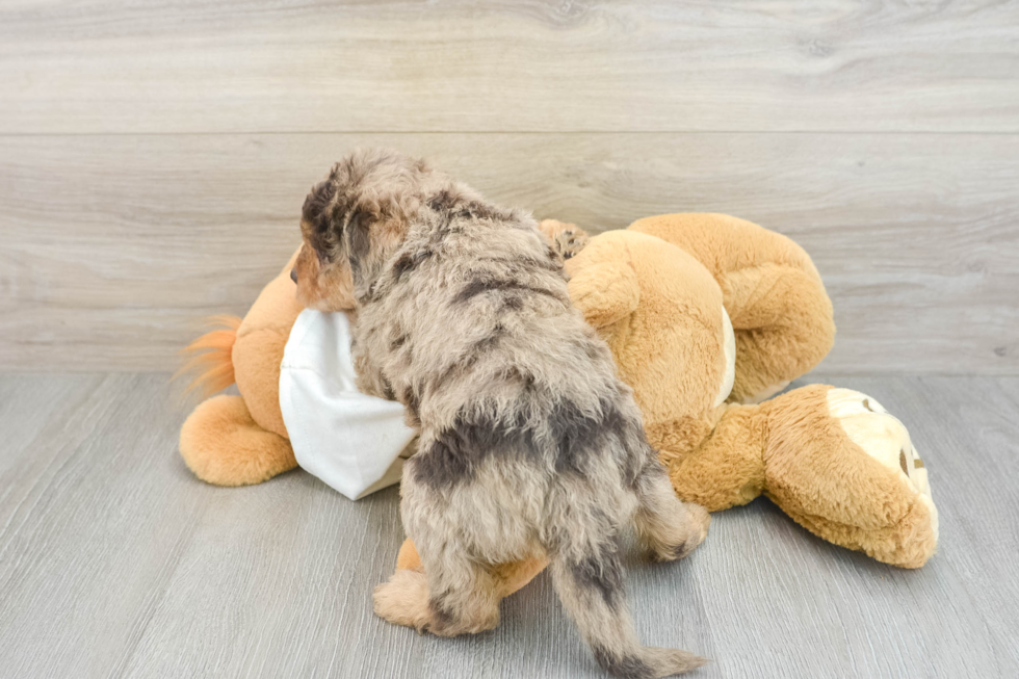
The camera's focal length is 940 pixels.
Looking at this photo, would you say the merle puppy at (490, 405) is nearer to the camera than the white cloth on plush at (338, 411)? yep
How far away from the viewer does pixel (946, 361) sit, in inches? Its depth is about 31.4 in.
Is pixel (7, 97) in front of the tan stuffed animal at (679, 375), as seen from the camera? nope
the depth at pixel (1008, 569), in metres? I'd estimate 0.601 m.
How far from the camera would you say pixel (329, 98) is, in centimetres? Approximately 70.1 cm.
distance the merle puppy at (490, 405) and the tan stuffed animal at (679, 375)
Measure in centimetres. Around 16.9 cm.
